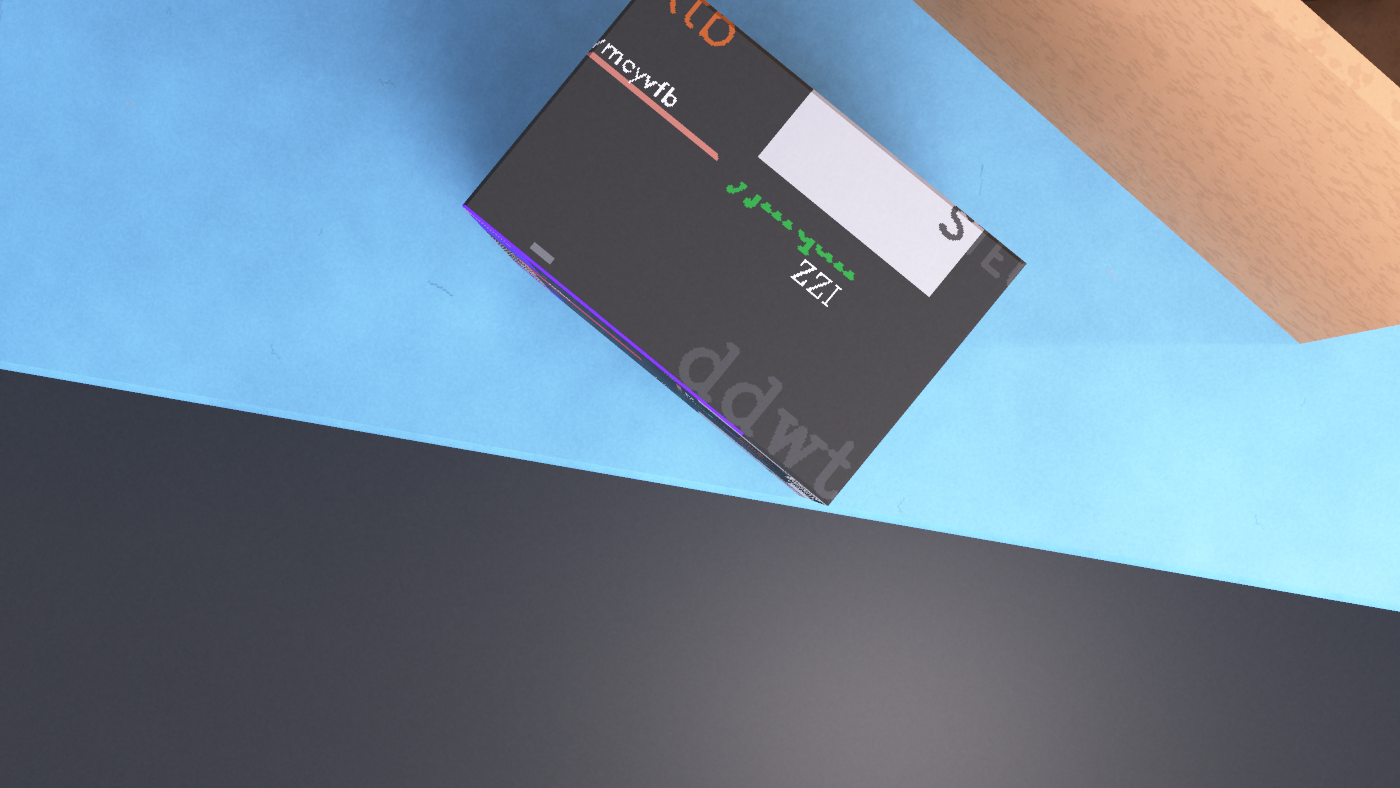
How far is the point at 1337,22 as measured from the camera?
0.691 meters

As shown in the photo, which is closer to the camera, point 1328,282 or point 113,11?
point 1328,282

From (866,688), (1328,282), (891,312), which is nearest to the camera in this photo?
(891,312)

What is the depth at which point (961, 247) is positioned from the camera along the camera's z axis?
20.92 inches

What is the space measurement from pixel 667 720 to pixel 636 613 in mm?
58

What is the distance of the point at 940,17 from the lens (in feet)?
2.249

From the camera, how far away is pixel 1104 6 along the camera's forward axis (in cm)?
55.3

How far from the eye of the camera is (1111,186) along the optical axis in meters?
0.693

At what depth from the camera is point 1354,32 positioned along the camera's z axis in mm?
691

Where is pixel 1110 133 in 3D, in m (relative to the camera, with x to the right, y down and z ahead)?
(0.099, -0.063, 0.650)

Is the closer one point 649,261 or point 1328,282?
point 649,261

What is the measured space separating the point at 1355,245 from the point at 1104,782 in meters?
0.865

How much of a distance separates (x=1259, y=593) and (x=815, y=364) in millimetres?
912

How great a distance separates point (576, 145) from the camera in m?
0.532

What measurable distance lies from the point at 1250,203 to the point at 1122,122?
4.3 centimetres

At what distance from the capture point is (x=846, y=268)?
53.1cm

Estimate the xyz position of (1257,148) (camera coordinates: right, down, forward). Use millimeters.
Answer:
(115, -51, 557)

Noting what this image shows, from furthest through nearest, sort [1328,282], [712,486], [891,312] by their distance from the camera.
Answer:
1. [712,486]
2. [1328,282]
3. [891,312]

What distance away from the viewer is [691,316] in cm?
53.1

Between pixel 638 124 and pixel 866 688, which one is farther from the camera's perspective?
pixel 866 688

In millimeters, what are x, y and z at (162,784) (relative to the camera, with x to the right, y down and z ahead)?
(-278, 202, 1394)

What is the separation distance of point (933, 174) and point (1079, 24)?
0.379 feet

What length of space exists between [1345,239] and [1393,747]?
0.884 meters
